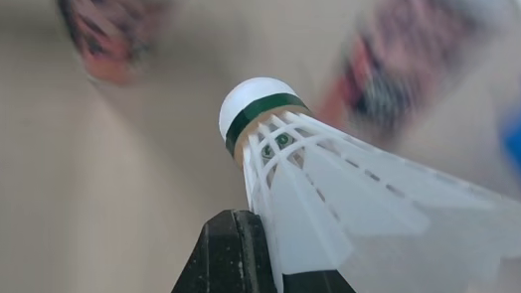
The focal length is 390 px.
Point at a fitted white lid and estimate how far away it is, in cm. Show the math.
Position in the image: (259, 87)
Edges: (218, 120), (281, 81)
Apparent size = √((281 - 218)² + (120 - 81)²) = 74 px
True size ≈ 2.2 cm
Distance = focal length × true size / apparent size = 390 × 2.2 / 74 = 11.6 cm
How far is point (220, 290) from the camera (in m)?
0.062
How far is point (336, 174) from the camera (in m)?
0.089
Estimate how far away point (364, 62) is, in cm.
24.9
